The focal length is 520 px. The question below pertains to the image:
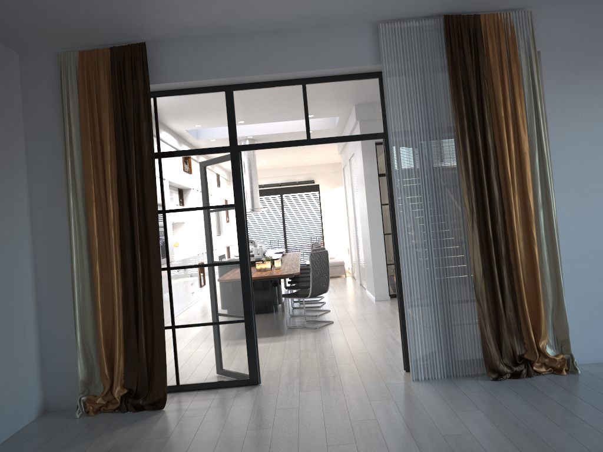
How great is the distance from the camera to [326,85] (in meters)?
4.72

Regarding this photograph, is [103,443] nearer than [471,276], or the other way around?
[103,443]

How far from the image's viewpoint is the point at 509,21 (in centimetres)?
446

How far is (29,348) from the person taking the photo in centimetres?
428

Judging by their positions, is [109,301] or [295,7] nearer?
[295,7]

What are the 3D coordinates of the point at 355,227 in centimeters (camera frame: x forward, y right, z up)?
(1119, 115, -32)

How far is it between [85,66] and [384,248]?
5.93m

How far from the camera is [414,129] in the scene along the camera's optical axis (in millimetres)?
4448

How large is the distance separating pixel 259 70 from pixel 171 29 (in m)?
0.79

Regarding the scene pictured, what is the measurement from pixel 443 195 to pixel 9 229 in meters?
3.53

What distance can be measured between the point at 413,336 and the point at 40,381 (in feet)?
10.4

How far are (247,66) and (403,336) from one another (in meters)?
2.74

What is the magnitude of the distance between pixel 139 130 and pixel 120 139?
18 centimetres

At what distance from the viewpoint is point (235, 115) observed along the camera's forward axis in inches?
185

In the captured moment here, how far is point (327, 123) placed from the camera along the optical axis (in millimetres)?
4707

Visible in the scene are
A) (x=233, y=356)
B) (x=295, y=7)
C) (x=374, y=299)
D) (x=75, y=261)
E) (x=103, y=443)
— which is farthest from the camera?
(x=374, y=299)

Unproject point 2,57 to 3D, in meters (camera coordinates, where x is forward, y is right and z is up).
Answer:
(4.25, -2.44, 1.26)

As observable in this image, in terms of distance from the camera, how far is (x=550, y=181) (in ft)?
14.4

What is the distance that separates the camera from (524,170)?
4.35 metres

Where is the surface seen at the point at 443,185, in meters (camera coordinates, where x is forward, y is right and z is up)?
(4.44, 1.21, 0.23)

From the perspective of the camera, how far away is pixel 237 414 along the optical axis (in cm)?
394

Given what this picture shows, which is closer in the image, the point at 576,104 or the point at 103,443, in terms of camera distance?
the point at 103,443

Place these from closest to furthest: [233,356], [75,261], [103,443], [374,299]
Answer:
[103,443], [75,261], [233,356], [374,299]
